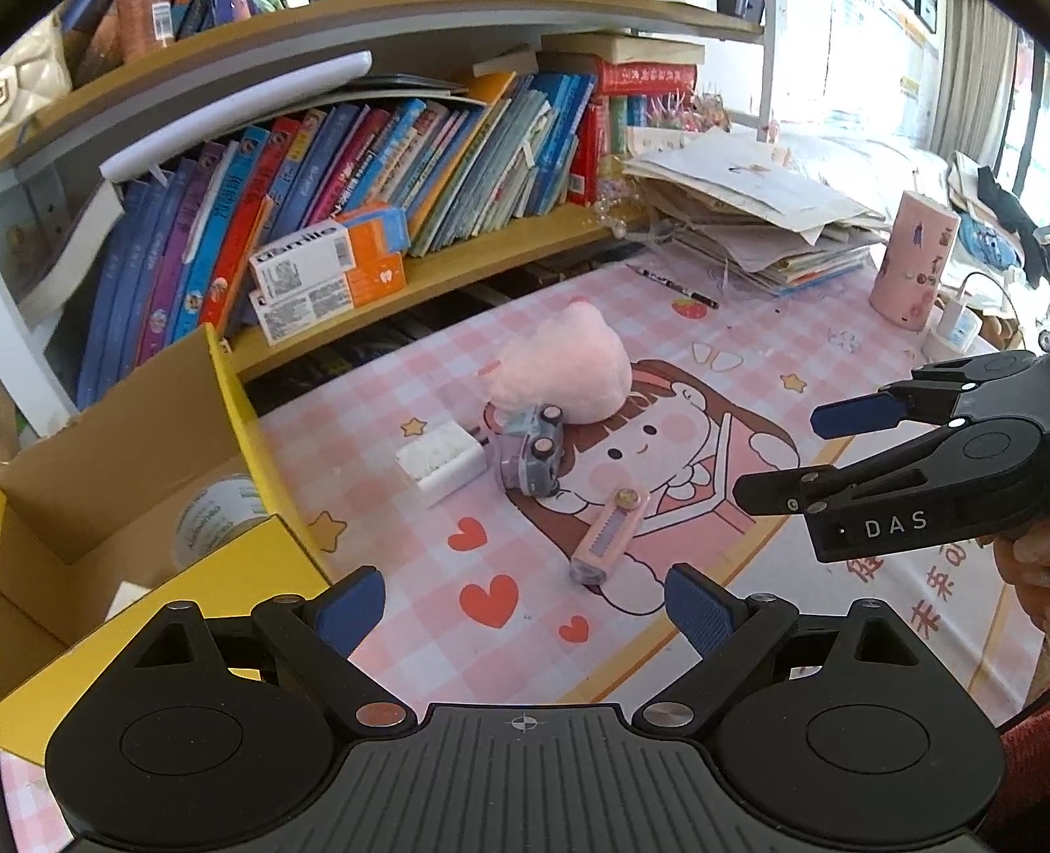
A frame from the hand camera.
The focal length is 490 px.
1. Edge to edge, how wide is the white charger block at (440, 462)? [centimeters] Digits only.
5.1
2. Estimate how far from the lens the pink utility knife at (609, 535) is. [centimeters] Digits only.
28.1
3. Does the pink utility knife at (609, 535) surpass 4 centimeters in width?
No.
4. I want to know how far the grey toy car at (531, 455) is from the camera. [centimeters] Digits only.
29.4
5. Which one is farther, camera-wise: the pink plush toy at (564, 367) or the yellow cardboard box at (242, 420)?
pink plush toy
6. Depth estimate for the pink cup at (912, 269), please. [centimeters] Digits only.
40.9
